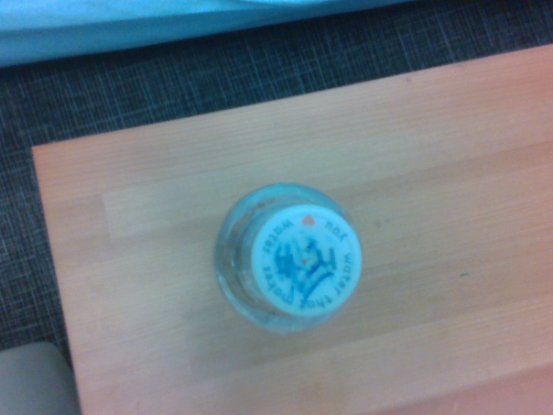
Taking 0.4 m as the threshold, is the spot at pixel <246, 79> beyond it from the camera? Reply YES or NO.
YES
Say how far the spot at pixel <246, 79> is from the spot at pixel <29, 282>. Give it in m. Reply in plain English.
That's roughly 0.520 m.
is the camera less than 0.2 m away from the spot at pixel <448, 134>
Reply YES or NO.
NO
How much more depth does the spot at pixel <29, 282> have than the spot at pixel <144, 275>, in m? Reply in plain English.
My estimate is 0.519 m.
